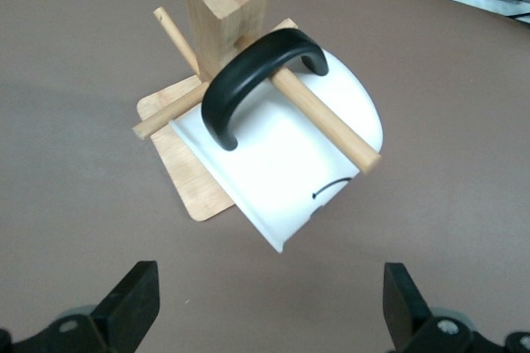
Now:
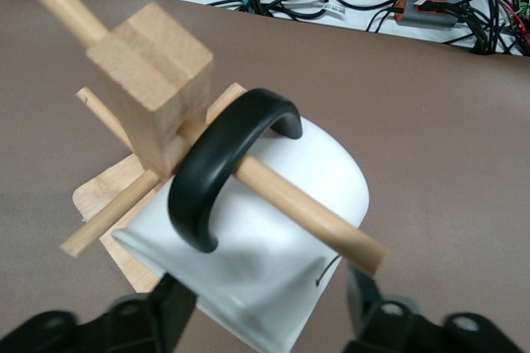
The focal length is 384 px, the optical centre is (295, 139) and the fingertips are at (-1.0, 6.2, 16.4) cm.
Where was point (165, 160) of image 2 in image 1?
[220, 67]
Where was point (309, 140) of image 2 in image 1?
[333, 76]
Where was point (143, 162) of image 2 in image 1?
[202, 75]
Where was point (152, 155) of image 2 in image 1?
[212, 64]
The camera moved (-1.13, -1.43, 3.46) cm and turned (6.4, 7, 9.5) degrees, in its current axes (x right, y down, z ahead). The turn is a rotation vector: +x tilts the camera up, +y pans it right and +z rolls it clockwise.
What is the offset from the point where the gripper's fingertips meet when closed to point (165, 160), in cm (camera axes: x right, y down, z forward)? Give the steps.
In image 1: (220, 67)
Lens distortion: small
Without the rotation = (220, 67) rotated by (-6.4, -7, -9.5) degrees = (164, 126)
Shift in y = 126 − 160 = -34 px
Pixels from centre = 126 − 139 = -13 px
Depth = (focal length × move down − pixels from centre × move ahead) ÷ shift = (384 × (-1.43) − (-13) × 3.46) ÷ (-34) = (-549.12 − (-44.98)) ÷ (-34) = -504.14 ÷ (-34) = 14.8 cm
Right of the camera = (x − centre x) × depth ÷ focal length = (165 − 295) × 14.8 ÷ 384 = -5.0 cm
Down from the camera = (y − centre y) × depth ÷ focal length = (160 − 139) × 14.8 ÷ 384 = 0.8 cm
From the fingertips = (right, down, depth) − fingertips = (-5.0, 0.8, 14.8) − (-1.0, 6.2, 16.4) = (-4.0, -5.4, -1.6) cm
Between the fingers? no
